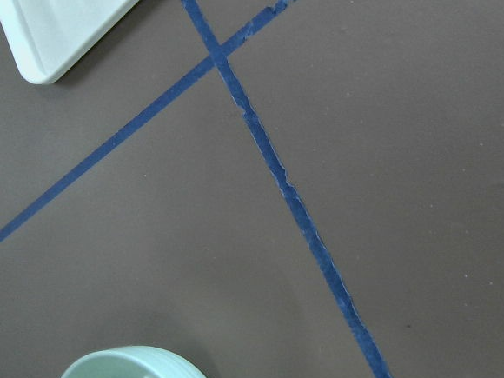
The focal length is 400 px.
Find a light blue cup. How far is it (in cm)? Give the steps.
Position in the image: (159, 369)
Opposite edges: (69, 367), (195, 367)
Apparent size = 195 − 69 = 126 px
True size ≈ 8.0 cm
Depth = focal length × true size / apparent size = 400 × 8.0 / 126 = 25.4 cm
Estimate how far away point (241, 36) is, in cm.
27.7
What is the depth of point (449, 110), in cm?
22.3
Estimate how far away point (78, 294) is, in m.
0.340
